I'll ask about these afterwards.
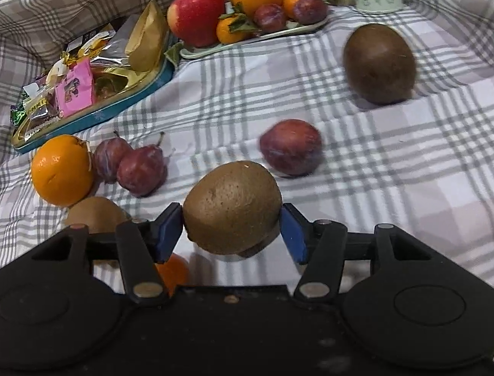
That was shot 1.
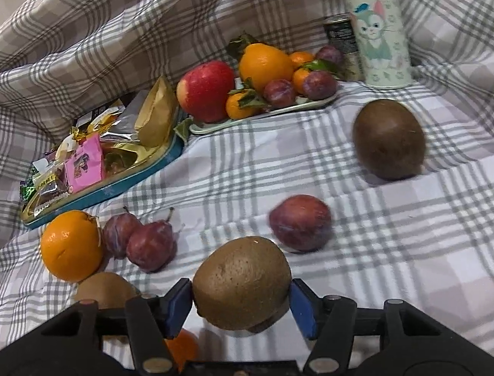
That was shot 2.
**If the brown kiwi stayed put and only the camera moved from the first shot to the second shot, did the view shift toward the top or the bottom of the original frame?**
the top

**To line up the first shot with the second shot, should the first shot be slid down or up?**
down

